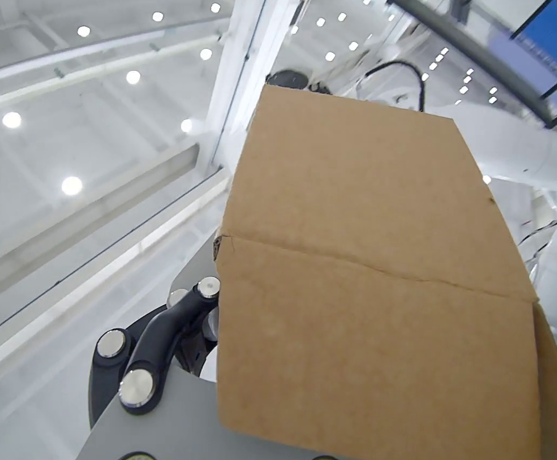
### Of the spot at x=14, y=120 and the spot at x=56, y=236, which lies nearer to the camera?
spot at x=56, y=236

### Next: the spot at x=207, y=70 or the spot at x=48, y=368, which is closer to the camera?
spot at x=48, y=368

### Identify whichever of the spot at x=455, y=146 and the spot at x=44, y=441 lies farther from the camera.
spot at x=44, y=441

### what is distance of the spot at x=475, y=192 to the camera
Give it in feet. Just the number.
0.3

